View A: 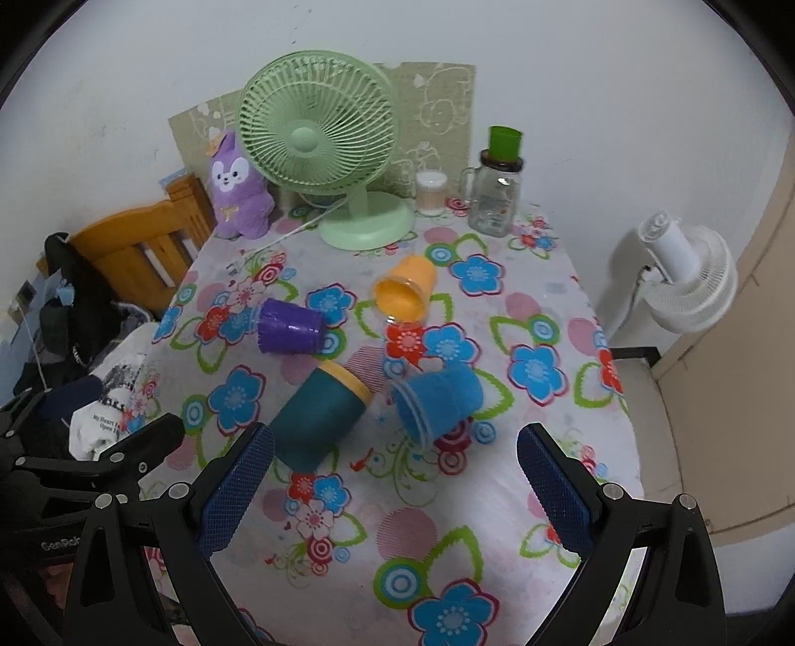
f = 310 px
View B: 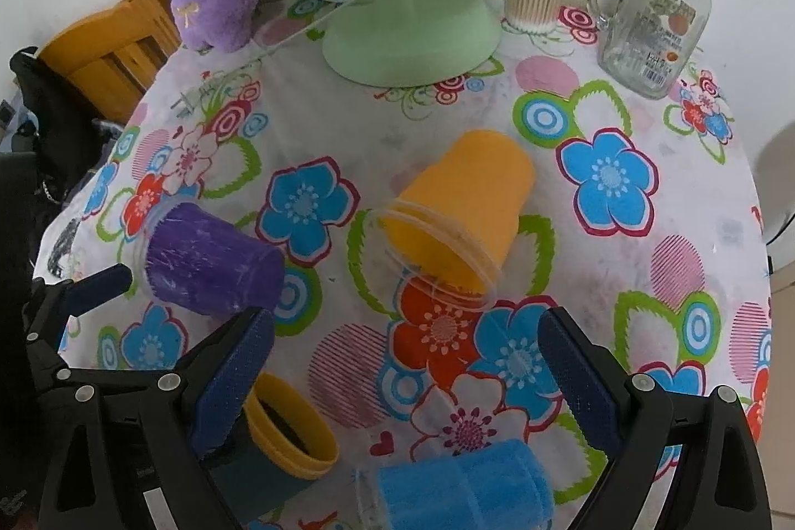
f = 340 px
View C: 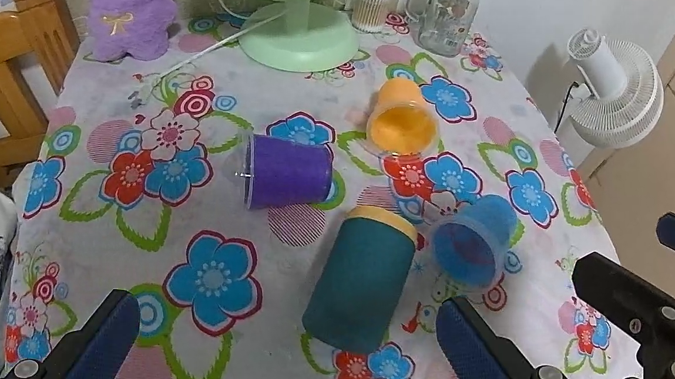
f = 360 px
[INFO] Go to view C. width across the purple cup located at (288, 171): 7.9 centimetres
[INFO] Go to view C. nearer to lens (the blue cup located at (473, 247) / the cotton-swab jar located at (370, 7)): the blue cup
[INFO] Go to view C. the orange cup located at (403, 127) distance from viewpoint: 38.2 centimetres
